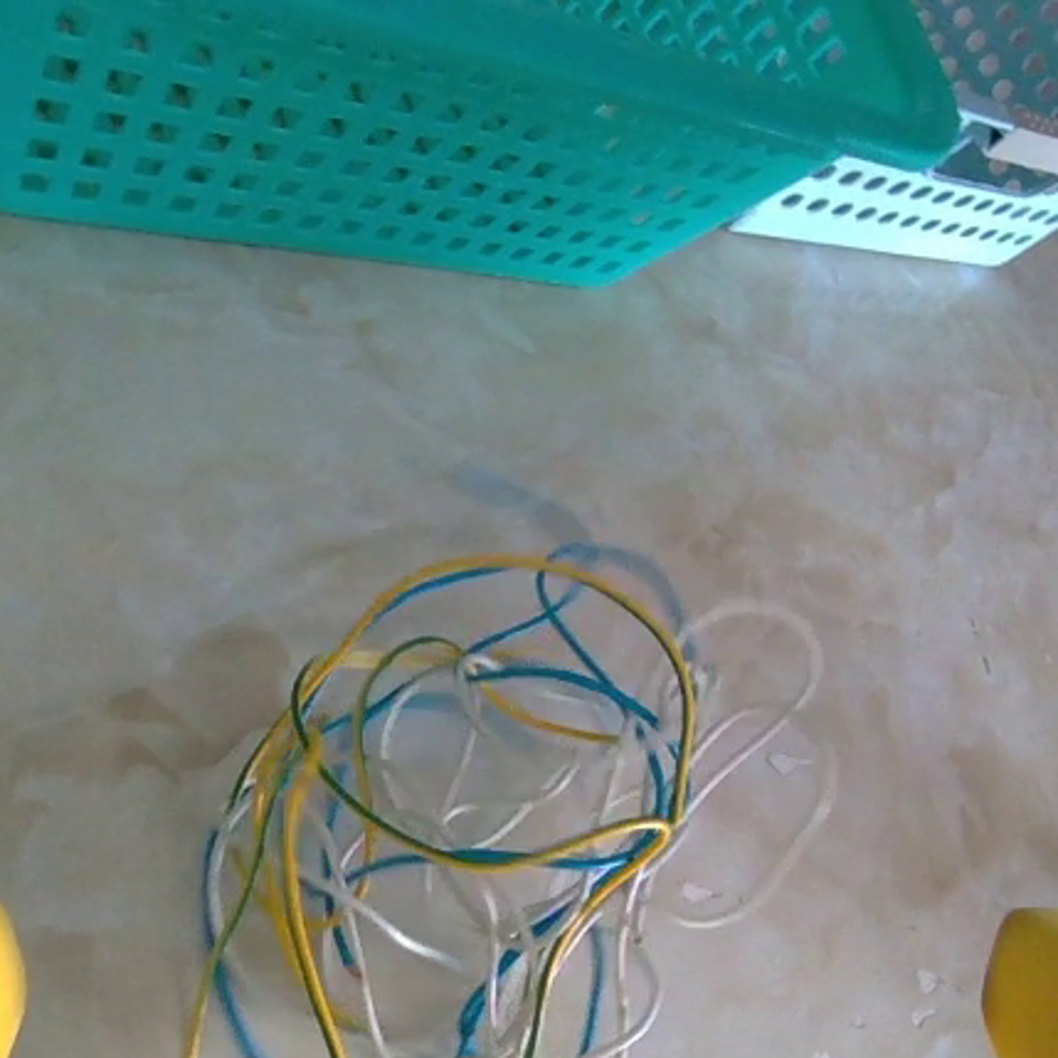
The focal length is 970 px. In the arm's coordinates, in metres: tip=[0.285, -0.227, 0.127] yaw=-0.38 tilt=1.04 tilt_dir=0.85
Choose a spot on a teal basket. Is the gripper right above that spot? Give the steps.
Teal basket: at (556, 141)
Spot straight below the gripper: (202, 1026)
Offset right in the image: about 0.031 m
Offset up in the image: about 0.178 m
Image right, in the arm's axes = (cos(yaw), sin(yaw)) = (cos(-0.38), sin(-0.38)) = (0.929, -0.371)
Image up, in the arm's axes = (-sin(yaw), cos(yaw)) = (0.371, 0.929)
Move = offset right * image right + offset up * image up = 0.031 * (0.929, -0.371) + 0.178 * (0.371, 0.929) = (0.095, 0.154) m
Goal = tip + move = (0.285, -0.227) + (0.095, 0.154) = (0.380, -0.073) m
Distance to move = sqrt(0.095^2 + 0.154^2) = 0.181 m
Lined up (within 0.02 m)? 0.181 >= 0.02, so no
